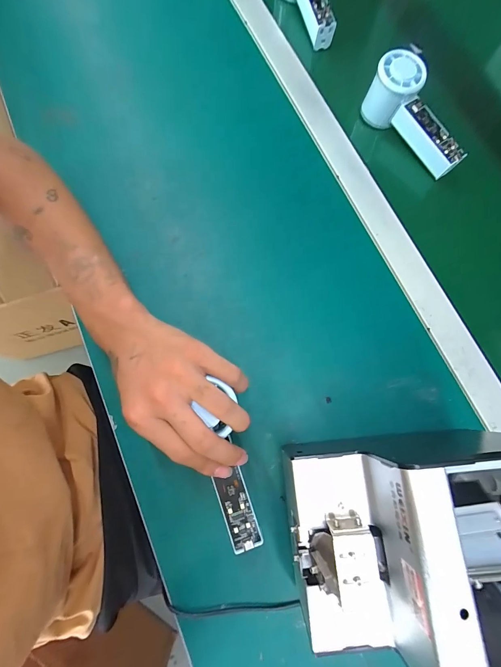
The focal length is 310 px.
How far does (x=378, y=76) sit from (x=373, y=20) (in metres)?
0.606

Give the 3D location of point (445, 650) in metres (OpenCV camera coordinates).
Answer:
(0.098, 0.160, 0.154)

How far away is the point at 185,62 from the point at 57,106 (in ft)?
2.340

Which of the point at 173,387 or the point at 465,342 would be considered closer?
the point at 173,387

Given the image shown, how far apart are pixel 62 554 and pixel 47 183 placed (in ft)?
1.215

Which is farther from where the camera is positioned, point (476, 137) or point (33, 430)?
point (476, 137)

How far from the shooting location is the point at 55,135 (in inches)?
41.30

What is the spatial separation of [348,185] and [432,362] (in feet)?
0.758

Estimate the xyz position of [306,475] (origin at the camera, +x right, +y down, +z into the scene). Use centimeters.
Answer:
(4.4, 11.1, 23.9)

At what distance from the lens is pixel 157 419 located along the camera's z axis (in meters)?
0.236

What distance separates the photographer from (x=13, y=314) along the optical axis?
0.712 m

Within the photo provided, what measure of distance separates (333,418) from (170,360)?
177 millimetres

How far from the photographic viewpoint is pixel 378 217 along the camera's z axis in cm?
36.7

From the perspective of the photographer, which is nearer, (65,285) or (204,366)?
(204,366)

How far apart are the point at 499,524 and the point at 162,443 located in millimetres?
230

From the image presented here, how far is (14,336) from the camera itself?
2.674 ft

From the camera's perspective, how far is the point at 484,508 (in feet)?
0.640

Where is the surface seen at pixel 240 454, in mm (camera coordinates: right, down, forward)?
(-8, 103, 261)

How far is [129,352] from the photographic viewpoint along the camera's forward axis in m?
0.258

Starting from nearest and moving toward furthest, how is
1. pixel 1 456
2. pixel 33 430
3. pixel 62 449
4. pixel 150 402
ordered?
pixel 150 402 < pixel 1 456 < pixel 33 430 < pixel 62 449

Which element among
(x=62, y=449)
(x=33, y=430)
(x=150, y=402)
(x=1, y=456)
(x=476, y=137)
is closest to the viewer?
(x=150, y=402)

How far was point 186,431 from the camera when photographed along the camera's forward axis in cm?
23.3

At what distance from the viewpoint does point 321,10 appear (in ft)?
1.319
